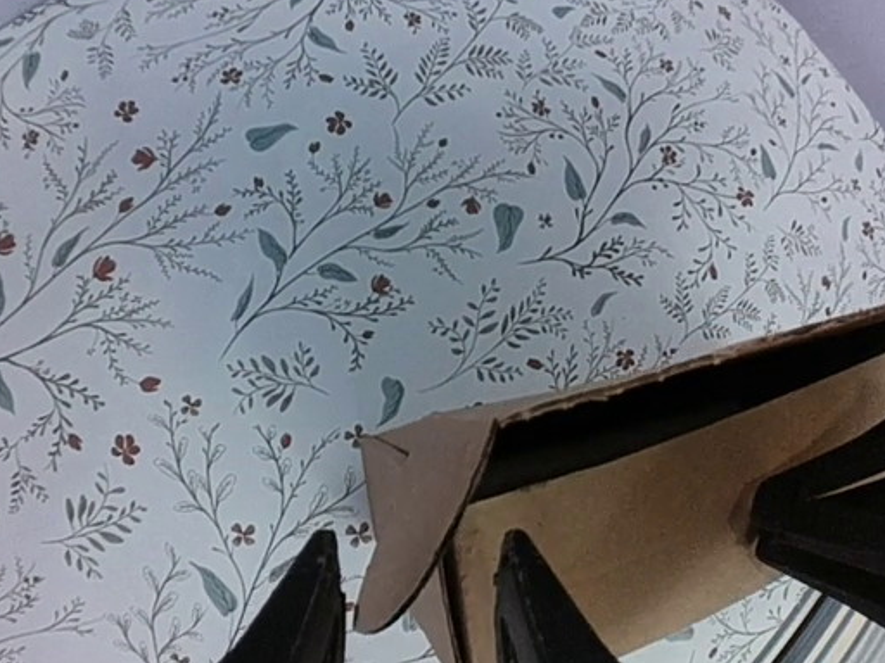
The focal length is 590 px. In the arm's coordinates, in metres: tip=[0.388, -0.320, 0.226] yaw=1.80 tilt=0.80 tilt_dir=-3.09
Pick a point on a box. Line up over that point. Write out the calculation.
Box: at (628, 479)
Going straight down, the gripper lands at: (342, 492)
Error right in the picture ≈ 0.062 m
Error up in the picture ≈ 0.011 m
Picture right, in the arm's axes = (cos(yaw), sin(yaw)) = (cos(1.80), sin(1.80)) = (-0.227, 0.974)
Picture up, in the arm's axes = (-sin(yaw), cos(yaw)) = (-0.974, -0.227)
Move = error right × picture right + error up × picture up = 0.062 × (-0.227, 0.974) + 0.011 × (-0.974, -0.227) = (-0.025, 0.058) m
Goal = tip + move = (0.388, -0.320) + (-0.025, 0.058) = (0.363, -0.262) m
Distance to move = √((-0.025)² + 0.058²) = 0.063 m
Already lined up (within 0.02 m)? 0.063 ≥ 0.02, so no
